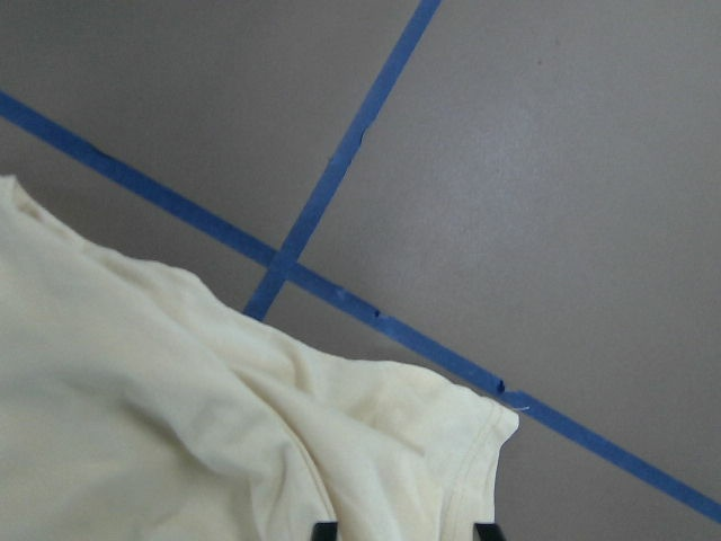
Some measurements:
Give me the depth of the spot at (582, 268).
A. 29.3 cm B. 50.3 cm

A

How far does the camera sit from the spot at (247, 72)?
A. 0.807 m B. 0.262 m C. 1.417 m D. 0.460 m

B

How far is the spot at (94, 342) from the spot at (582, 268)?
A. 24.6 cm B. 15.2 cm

A

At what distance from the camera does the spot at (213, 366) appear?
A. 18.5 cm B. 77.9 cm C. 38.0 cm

A

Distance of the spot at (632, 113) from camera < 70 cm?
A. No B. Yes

B

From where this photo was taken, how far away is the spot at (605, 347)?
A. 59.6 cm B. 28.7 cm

B

